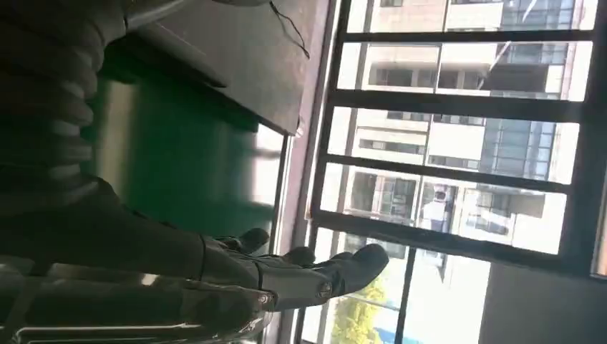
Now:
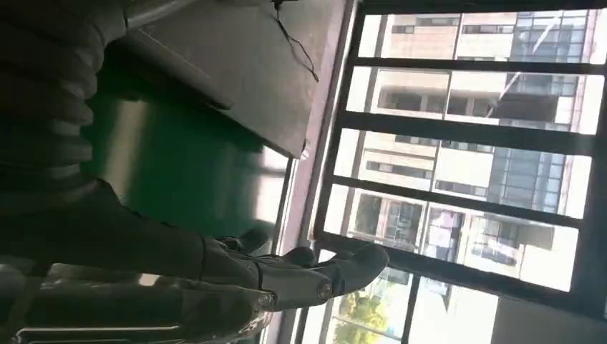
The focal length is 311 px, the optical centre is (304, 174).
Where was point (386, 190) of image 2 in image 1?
[380, 167]
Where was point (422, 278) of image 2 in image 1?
[418, 251]
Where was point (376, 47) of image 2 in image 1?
[365, 22]
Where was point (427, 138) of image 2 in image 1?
[419, 113]
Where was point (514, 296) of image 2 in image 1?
[507, 262]
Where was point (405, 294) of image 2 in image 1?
[402, 267]
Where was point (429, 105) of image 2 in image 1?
[420, 80]
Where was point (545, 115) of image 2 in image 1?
[535, 85]
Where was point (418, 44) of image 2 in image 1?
[407, 17]
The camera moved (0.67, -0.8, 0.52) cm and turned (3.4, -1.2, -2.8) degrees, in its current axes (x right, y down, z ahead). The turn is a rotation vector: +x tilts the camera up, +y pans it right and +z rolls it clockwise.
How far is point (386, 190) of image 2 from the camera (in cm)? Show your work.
Same point in image 1: (380, 167)
Lens distortion: small
With the camera's turn undone = (380, 167) rotated by (-3.4, 1.2, 2.8) degrees = (387, 189)
Parallax in x = 387 - 386 = 1 px, too small to triangulate
Estimated depth ~ 212.4 cm
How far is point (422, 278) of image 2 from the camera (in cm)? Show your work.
Same point in image 1: (418, 251)
Lens distortion: small
With the camera's turn undone = (418, 251) rotated by (-3.4, 1.2, 2.8) degrees = (423, 277)
Parallax in x = 423 - 422 = 1 px, too small to triangulate
Estimated depth ~ 197.3 cm
